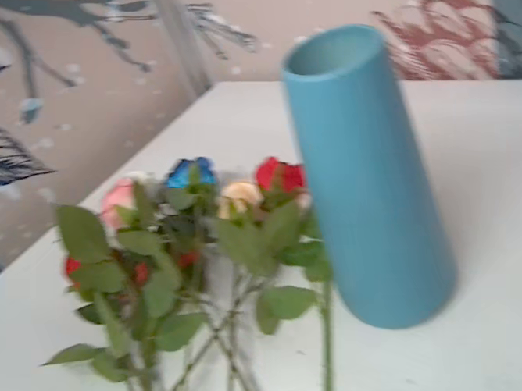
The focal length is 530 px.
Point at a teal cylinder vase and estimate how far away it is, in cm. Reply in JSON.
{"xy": [356, 140], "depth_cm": 33.5}
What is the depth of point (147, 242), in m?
0.52
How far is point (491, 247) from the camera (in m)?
0.46
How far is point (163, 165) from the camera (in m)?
0.80
